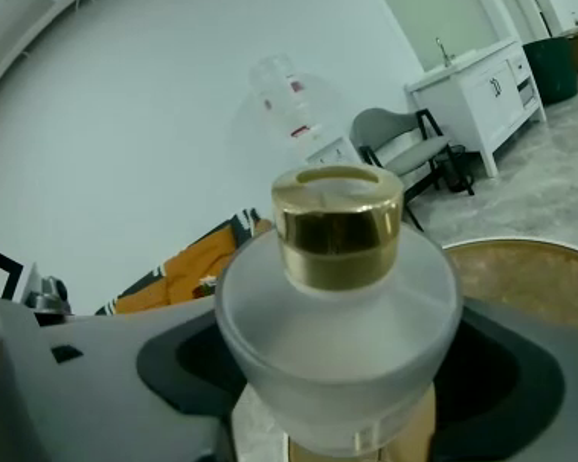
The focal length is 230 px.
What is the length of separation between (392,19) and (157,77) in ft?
5.70

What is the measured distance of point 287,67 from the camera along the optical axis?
1.04 meters

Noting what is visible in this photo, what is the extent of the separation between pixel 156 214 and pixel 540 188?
2305mm

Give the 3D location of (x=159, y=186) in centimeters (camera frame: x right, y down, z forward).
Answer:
(-83.5, -24.6, 143.0)

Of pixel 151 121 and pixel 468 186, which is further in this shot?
pixel 151 121

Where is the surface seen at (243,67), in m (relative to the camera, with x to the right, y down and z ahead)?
(-0.337, -0.988, 1.231)

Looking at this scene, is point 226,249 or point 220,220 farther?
point 220,220

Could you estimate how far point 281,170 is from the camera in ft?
4.76

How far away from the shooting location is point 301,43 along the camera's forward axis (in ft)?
3.92

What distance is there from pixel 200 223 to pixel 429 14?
2.63m

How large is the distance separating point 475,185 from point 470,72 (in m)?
0.76

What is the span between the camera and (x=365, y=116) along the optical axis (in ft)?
4.45

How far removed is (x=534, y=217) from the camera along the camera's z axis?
0.71m

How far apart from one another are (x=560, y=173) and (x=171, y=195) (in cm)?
235.2

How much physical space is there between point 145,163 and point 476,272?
67.51 inches

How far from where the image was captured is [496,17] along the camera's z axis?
1164 millimetres

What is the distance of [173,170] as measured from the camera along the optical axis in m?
1.41

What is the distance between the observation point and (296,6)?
3.612 feet

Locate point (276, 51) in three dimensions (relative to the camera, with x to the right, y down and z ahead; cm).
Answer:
(-13.5, -112.3, 120.5)

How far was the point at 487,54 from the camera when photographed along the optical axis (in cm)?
82.5
